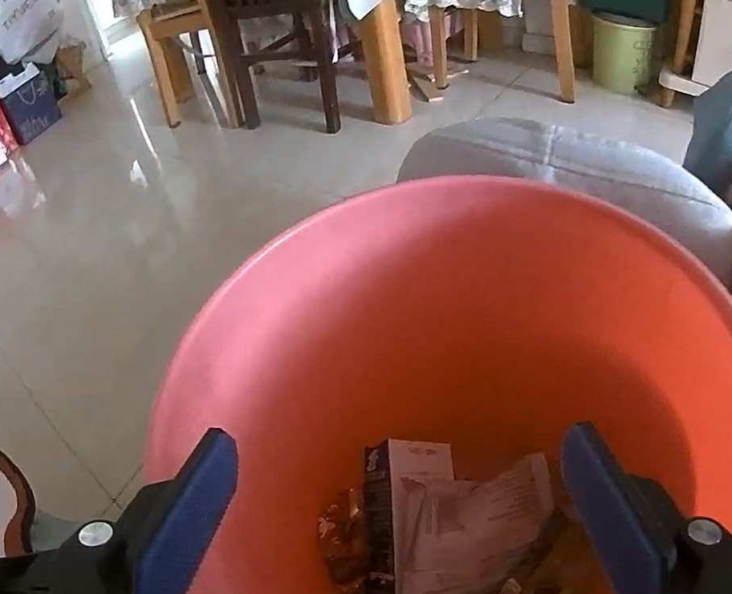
**farther from camera: the wrappers at pixel (455, 549) or the point at (339, 167)?**
The more distant is the point at (339, 167).

**Of the two, the tiled floor at pixel (86, 228) and the point at (427, 381), which one is farther back?**
I'd go with the tiled floor at pixel (86, 228).

**Are the camera and the pink bin at pixel (278, 357) more than 400 mm apart?**
No.

**How far is the wrappers at pixel (455, 549) to the point at (273, 309)? Roughly is fine.**
About 170 mm, straight-line.

**Does the point at (537, 315) fall at a range of less than 400 mm from the camera?**
Yes.

